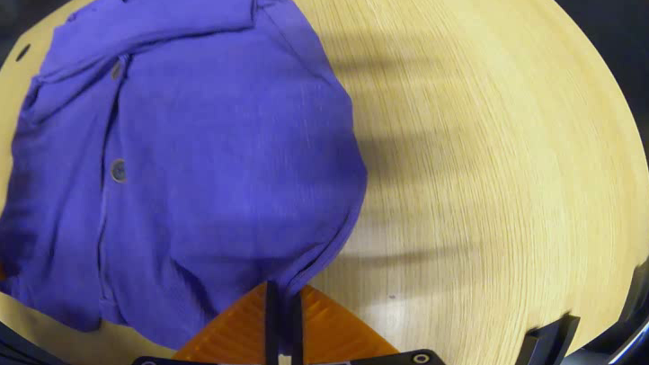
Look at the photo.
> Checking: how far is pixel column 175, row 112 from my camera right now?
a: 19.7 cm b: 8.2 cm c: 30.5 cm d: 12.7 cm
a
> between pixel column 55, row 32 and pixel column 238, row 258 which is further from camera
a: pixel column 238, row 258 b: pixel column 55, row 32
b
> Determine whether pixel column 183, row 137 is positioned at a distance of less than 28 cm from the camera.
a: Yes b: No
a
> How far does pixel column 343, row 137 lie from the point of view of this shot?
a: 18.9 cm b: 9.5 cm c: 37.7 cm
a
> Does pixel column 232, row 112 fall at a range of less than 10 cm from the camera?
a: No b: Yes
a
> Distance between pixel column 343, row 137 and pixel column 55, row 32 please
a: 259.4 cm b: 118.2 cm c: 53.9 cm d: 568.9 cm
c
> Can you tell how far pixel column 329, row 125 is from the camera?
a: 19.1 cm b: 10.3 cm
a
> how far pixel column 183, row 137 from pixel column 175, row 112
a: 2.7 cm b: 5.9 cm
a
